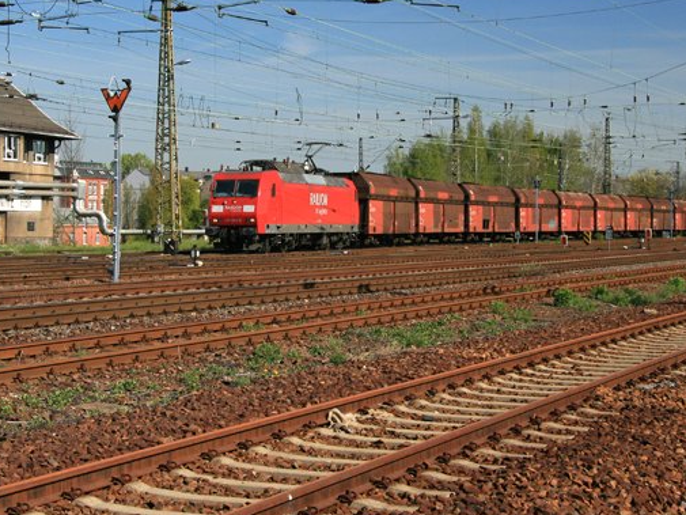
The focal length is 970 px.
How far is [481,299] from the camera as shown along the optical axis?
21273 mm

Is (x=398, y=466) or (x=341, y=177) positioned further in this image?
(x=341, y=177)

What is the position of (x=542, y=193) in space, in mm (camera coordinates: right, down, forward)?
(11683, -3751, 57036)

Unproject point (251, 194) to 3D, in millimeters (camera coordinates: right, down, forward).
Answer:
(-3265, -2241, 34560)

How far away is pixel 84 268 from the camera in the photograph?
88.9 feet

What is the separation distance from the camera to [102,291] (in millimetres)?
20286

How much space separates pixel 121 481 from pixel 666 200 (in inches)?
2819

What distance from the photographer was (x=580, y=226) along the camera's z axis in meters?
61.8

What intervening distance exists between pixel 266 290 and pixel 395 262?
11888mm

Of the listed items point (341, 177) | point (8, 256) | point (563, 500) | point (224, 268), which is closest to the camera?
point (563, 500)

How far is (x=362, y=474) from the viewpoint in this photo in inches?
274

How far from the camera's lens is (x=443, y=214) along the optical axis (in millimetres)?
49008

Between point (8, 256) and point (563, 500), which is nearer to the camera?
point (563, 500)

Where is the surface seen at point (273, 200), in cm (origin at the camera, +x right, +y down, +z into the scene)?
(-254, -209, 3528)

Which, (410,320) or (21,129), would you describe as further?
(21,129)

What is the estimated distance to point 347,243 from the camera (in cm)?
4433

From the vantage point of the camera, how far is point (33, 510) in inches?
248

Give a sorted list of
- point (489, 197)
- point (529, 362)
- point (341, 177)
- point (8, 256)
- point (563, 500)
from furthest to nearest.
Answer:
point (489, 197), point (341, 177), point (8, 256), point (529, 362), point (563, 500)

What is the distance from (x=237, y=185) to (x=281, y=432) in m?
27.1

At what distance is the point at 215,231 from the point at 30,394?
991 inches

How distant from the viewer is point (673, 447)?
830 cm

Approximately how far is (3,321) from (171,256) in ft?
60.8

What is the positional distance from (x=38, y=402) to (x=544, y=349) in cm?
698
